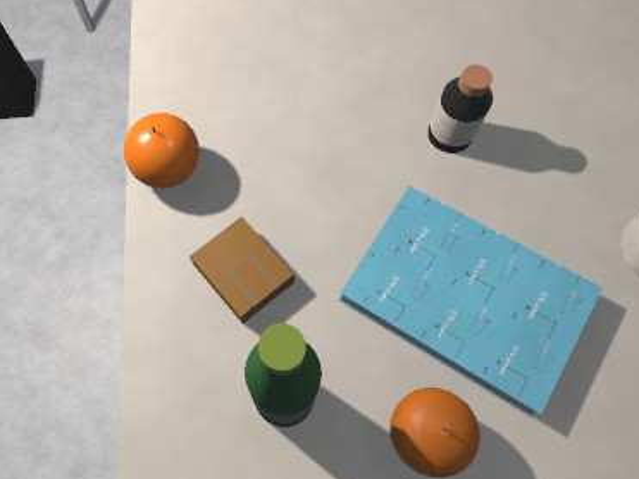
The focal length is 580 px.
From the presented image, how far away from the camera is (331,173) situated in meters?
0.677

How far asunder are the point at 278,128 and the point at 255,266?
0.621 ft

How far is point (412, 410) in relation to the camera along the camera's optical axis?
0.520 m

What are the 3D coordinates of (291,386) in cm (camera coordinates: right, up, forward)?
(-2.0, -10.5, 41.3)

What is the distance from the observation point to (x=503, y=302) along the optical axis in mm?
600

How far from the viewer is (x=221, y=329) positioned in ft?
1.966

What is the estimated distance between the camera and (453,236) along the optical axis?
62.5 cm

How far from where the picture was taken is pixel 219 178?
2.190 ft

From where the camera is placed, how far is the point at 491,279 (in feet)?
1.996

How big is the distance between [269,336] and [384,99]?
17.18 inches

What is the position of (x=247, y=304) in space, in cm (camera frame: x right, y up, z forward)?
(-7.4, -6.6, 58.3)

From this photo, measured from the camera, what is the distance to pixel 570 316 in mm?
598
